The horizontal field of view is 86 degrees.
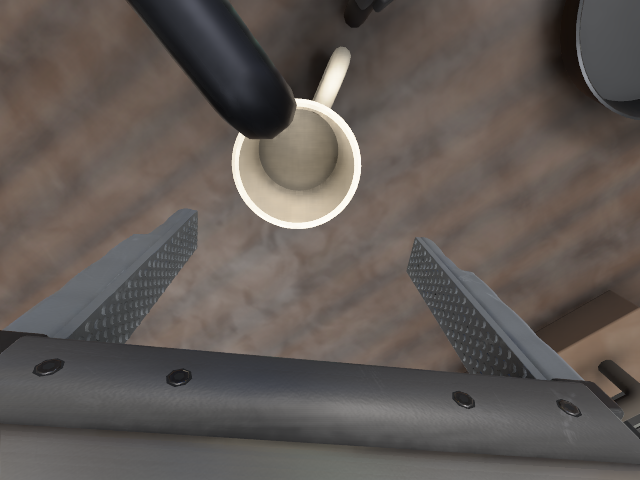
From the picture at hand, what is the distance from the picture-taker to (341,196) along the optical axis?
219 millimetres

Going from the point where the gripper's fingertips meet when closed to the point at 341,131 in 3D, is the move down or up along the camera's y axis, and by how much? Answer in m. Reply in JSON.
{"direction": "up", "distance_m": 0.067}

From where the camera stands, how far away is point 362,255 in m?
0.320

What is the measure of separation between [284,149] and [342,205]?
0.306 ft

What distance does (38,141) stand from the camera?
27.1 cm

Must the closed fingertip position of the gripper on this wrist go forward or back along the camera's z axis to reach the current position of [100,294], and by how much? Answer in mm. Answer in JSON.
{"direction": "back", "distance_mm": 100}

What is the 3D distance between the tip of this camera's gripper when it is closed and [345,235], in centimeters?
10.9

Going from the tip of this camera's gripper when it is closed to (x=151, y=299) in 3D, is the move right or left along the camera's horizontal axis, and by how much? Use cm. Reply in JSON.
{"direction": "left", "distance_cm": 6.2}

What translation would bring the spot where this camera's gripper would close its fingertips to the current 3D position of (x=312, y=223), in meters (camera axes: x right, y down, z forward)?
(0.003, -0.012, 0.007)

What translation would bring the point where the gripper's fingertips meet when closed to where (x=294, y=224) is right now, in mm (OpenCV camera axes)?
(-8, -11, 7)

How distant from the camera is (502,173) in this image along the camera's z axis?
11.72 inches

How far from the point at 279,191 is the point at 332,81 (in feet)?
0.326

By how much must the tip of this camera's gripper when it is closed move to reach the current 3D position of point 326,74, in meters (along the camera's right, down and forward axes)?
(0.012, -0.096, -0.012)

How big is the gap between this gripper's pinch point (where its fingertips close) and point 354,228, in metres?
0.110

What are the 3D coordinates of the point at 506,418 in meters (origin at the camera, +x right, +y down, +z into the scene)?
(0.038, 0.036, 0.070)

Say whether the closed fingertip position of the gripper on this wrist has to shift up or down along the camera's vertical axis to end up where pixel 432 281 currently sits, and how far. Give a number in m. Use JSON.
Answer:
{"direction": "down", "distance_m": 0.020}

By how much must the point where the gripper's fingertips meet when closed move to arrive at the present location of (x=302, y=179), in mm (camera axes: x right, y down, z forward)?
(-7, -52, 78)

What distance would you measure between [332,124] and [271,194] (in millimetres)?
66

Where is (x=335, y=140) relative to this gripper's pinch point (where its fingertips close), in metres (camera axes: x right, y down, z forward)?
(0.020, -0.081, 0.068)

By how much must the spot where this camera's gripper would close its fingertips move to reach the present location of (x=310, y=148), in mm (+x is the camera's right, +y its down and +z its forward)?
(0, -75, 69)
